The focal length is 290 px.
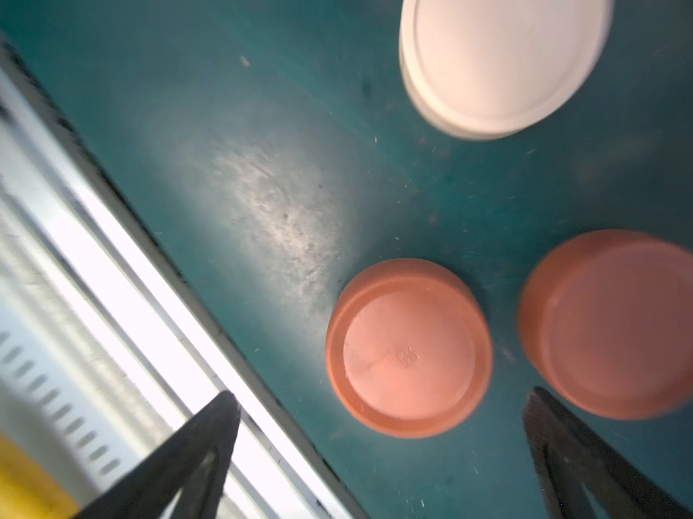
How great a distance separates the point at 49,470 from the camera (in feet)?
0.70

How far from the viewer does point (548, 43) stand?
0.10m

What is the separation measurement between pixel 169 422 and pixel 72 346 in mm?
70

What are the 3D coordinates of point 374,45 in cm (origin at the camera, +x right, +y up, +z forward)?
(1.3, 9.3, 12.9)

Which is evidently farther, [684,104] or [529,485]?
[529,485]

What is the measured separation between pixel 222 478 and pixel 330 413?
8.7 cm

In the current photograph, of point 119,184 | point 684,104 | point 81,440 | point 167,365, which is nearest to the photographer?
point 684,104

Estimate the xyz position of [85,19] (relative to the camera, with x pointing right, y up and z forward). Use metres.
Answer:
(-0.126, 0.109, 0.148)

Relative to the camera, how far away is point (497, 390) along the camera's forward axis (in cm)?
15.9

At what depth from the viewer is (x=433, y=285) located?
0.425ft

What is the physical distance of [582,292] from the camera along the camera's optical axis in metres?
0.12

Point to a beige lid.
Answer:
(498, 66)

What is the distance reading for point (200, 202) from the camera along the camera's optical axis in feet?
0.53

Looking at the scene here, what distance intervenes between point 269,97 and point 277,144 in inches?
0.80

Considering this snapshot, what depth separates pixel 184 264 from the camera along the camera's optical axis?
17.0cm

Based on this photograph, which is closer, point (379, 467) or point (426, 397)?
point (426, 397)

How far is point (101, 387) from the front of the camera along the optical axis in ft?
0.64
